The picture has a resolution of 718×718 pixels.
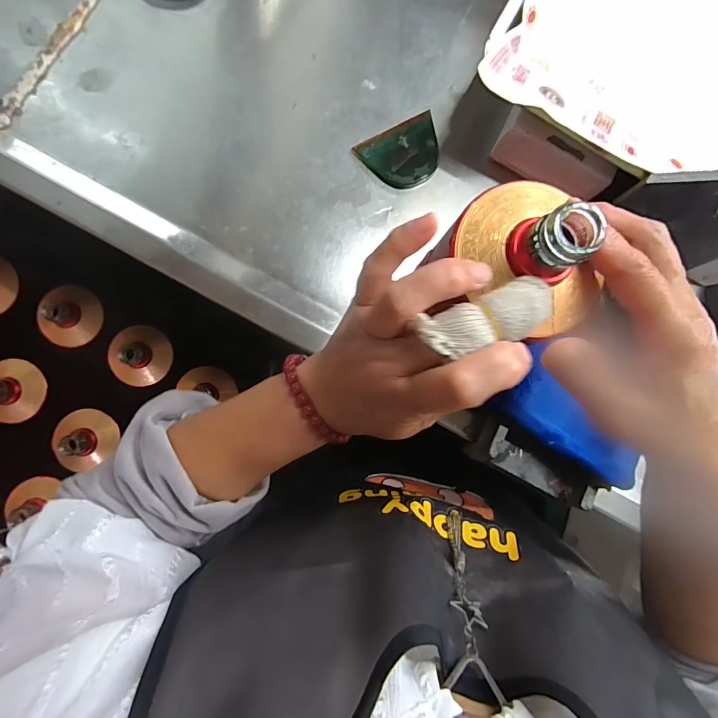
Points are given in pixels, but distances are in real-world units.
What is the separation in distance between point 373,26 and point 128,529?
49.2 centimetres

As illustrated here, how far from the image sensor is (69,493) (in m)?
0.27

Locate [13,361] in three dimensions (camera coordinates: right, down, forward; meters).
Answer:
(-0.444, 0.003, 0.512)

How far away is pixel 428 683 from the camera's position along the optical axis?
0.562 feet

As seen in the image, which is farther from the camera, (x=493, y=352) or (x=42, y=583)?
(x=42, y=583)

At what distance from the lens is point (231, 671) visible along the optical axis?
17.0 centimetres

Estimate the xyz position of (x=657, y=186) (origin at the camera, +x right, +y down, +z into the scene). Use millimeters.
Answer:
(233, -134, 311)

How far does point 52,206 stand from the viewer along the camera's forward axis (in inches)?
13.35

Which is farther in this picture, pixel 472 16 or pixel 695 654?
pixel 472 16

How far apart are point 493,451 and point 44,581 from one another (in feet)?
1.02

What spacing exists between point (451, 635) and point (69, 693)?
0.543 ft

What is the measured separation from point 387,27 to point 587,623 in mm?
513

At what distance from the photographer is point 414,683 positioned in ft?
0.56

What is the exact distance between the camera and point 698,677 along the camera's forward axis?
0.25m

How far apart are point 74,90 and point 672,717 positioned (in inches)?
23.45

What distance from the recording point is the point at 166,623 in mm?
190

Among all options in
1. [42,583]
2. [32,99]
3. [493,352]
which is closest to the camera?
[493,352]

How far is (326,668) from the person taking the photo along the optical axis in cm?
17.0

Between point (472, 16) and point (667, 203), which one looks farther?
point (472, 16)

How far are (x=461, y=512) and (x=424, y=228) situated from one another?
19.2cm

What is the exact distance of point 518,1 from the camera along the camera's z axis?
33.4cm

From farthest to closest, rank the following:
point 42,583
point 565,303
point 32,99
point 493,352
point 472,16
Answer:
1. point 472,16
2. point 32,99
3. point 42,583
4. point 565,303
5. point 493,352

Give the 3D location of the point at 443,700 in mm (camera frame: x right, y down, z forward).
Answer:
(35, 143, 167)
